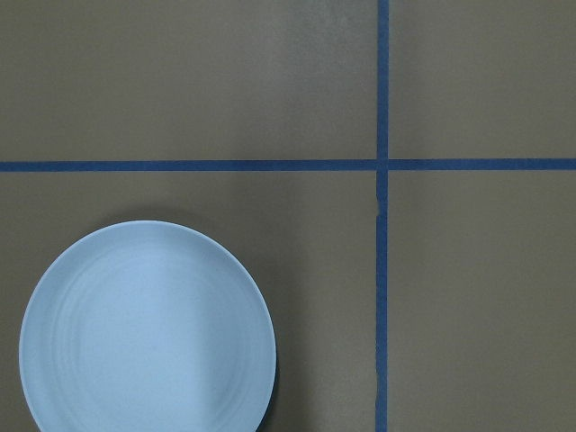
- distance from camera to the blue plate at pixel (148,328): 15.0 in
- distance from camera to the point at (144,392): 14.9 in
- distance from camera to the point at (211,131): 15.3 in
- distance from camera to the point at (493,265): 14.3 in
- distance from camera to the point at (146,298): 15.1 in
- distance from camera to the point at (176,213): 15.3 in
